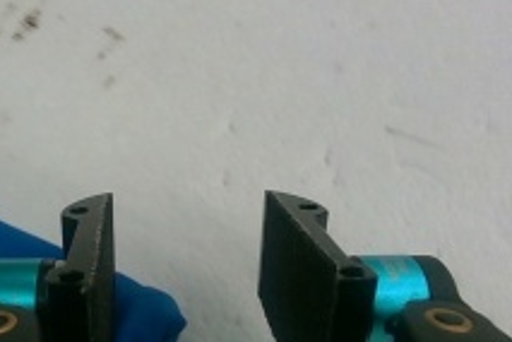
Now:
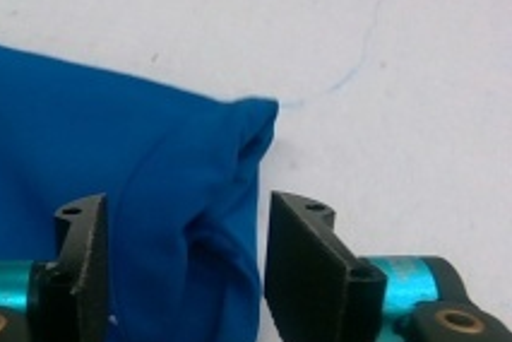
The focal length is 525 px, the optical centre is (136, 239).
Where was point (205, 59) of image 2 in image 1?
out of view
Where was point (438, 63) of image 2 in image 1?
out of view
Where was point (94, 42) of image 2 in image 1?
out of view
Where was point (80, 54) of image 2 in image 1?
out of view
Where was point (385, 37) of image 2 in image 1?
out of view
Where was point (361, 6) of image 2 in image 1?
out of view
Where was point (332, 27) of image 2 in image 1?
out of view
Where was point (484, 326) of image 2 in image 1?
on the gripper
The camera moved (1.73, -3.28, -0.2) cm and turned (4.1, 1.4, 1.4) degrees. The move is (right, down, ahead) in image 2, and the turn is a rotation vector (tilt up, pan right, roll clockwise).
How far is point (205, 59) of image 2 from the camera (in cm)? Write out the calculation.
Match in image 1: out of view, so can't triangulate
Depth ≈ 20.7 cm
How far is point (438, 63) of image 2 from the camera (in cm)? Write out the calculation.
Match in image 1: out of view, so can't triangulate
Depth ≈ 19.1 cm
